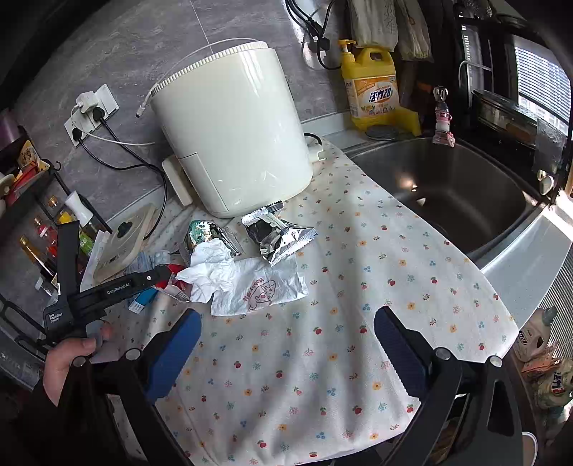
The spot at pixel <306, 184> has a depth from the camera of 355 mm.
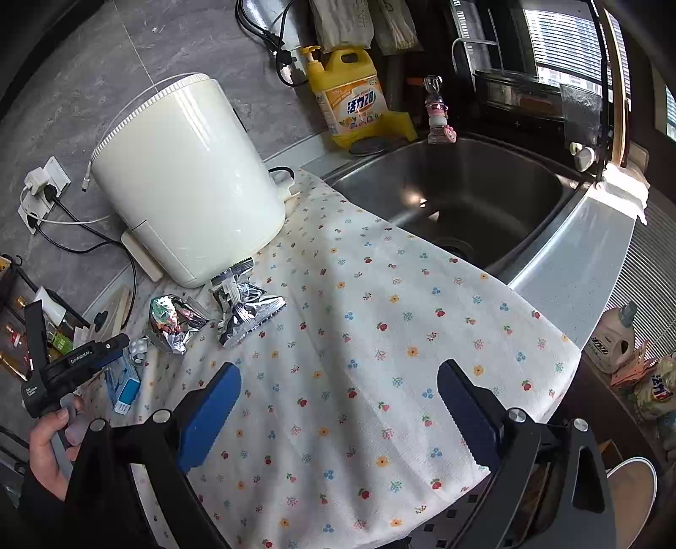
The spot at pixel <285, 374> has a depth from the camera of 212 mm.
